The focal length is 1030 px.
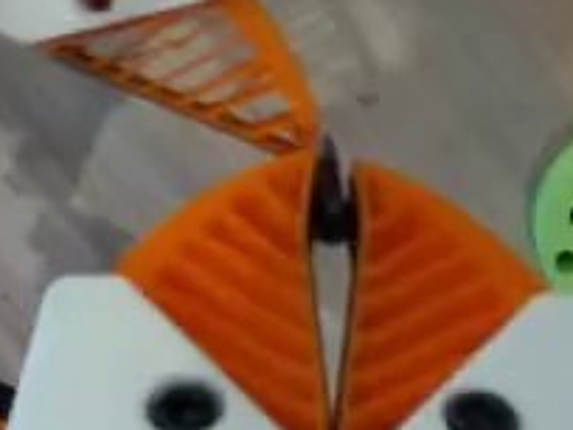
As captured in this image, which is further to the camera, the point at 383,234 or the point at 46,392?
the point at 383,234

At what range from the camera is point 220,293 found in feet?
0.467

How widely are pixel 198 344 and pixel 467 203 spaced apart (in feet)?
1.003

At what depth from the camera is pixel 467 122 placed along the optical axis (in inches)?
16.41

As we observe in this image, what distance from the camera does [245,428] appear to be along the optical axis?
11.7 cm

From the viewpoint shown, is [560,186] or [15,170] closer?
[560,186]

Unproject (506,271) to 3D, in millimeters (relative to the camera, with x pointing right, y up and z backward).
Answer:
(32, -8, -148)

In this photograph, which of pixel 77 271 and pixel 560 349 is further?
pixel 77 271

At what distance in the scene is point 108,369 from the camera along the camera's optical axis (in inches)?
4.92

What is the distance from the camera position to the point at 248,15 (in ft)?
0.833

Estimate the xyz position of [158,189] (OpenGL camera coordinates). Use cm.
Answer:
(-5.4, 1.1, -44.0)

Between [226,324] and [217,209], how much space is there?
0.087 feet

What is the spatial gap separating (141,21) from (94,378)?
0.464 ft

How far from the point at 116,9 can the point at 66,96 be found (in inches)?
7.87

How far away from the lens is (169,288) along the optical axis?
14.3 centimetres

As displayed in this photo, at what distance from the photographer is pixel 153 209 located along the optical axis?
1.453ft

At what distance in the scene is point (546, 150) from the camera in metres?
0.416
